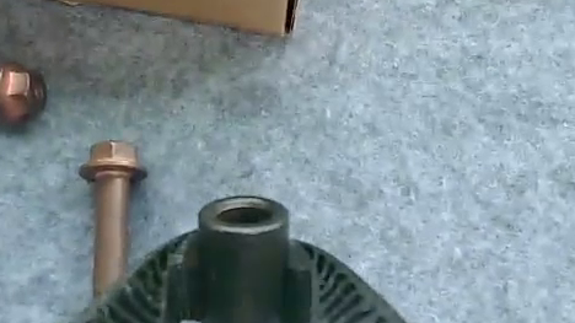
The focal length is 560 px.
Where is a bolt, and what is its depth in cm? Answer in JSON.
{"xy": [109, 211], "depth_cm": 16.8}
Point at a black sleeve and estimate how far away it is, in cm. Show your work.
Position in the image: (241, 303)
Opposite edges: (186, 287), (284, 291)
Size in the image = √((284 - 186)² + (291 - 287)²) = 98 px
Actual size ≈ 2.0 cm
Distance = focal length × actual size / size in the image = 560 × 2.0 / 98 = 11.4 cm
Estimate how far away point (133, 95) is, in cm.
19.4
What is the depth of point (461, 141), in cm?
19.5
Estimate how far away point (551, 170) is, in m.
0.193
